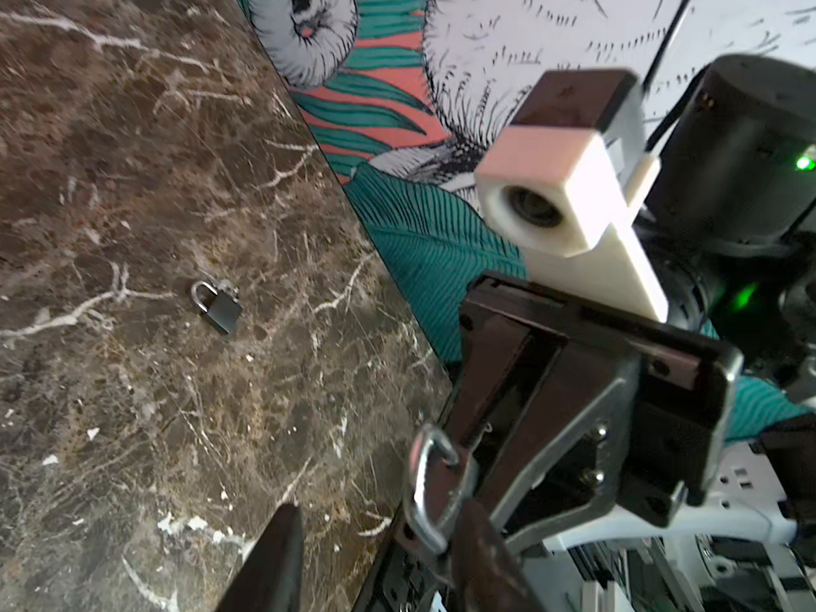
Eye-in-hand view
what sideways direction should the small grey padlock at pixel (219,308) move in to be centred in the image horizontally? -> right
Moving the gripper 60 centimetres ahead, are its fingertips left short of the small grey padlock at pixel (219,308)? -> No
